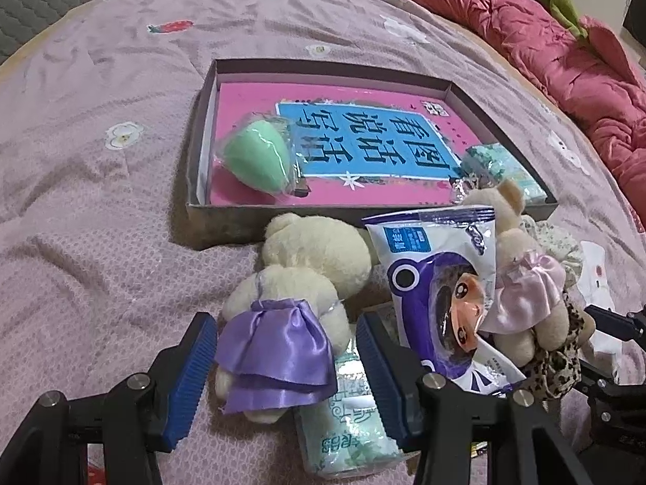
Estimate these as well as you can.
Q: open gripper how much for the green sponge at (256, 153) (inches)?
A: 1.8 inches
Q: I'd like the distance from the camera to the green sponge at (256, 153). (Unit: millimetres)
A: 191 millimetres
